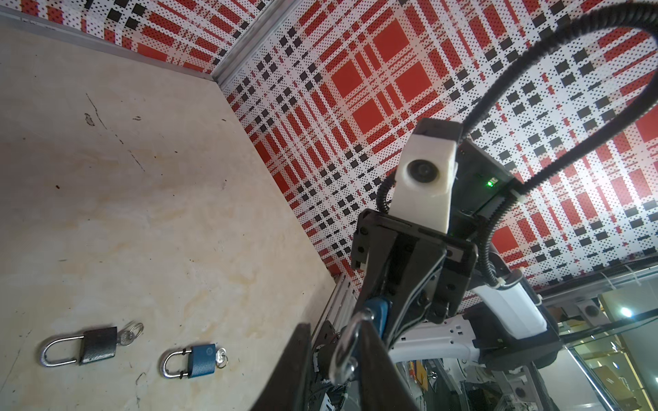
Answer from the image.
What tool-frame translation puts the tip on the padlock at x=206, y=357?
=> Left by 0.187 m, down by 0.258 m and forward by 0.153 m
